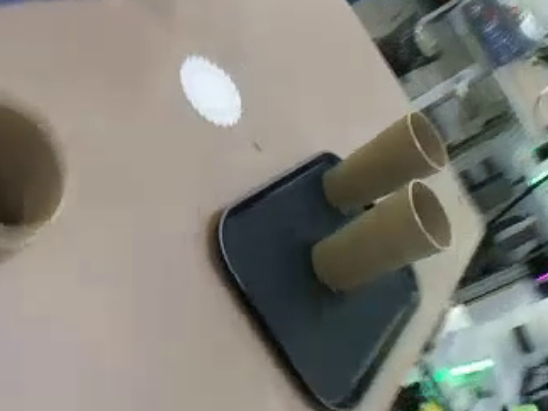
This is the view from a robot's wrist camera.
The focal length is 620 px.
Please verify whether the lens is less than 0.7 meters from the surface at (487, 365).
no
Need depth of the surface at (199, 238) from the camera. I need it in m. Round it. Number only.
0.62
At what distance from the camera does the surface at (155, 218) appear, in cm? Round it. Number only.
59
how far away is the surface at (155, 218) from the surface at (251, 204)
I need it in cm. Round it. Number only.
14
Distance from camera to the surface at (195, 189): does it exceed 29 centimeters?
yes
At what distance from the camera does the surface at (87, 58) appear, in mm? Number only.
607
